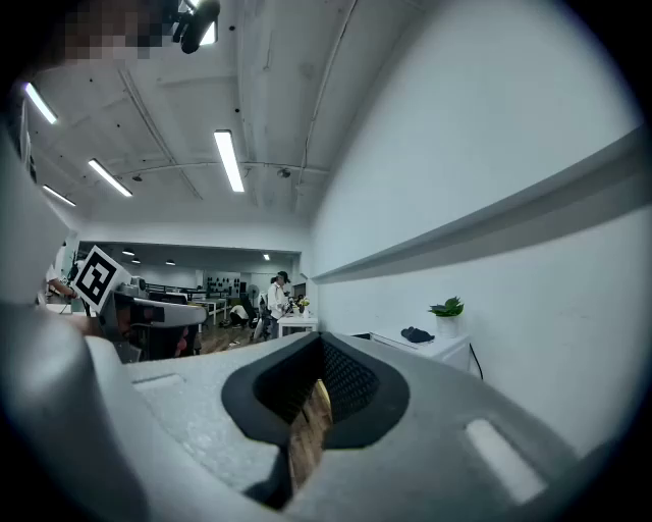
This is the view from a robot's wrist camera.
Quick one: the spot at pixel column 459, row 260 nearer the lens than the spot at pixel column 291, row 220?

Yes.

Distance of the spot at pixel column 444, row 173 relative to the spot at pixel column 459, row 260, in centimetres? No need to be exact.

40 cm.

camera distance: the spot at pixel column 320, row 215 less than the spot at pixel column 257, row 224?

Yes.

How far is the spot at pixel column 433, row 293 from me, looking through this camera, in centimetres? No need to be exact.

73 cm.

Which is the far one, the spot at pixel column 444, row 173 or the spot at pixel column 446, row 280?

The spot at pixel column 446, row 280.

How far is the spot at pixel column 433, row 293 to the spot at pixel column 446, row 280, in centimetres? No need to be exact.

11 cm.

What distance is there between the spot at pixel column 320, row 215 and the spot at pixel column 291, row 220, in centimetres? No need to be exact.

113 cm.

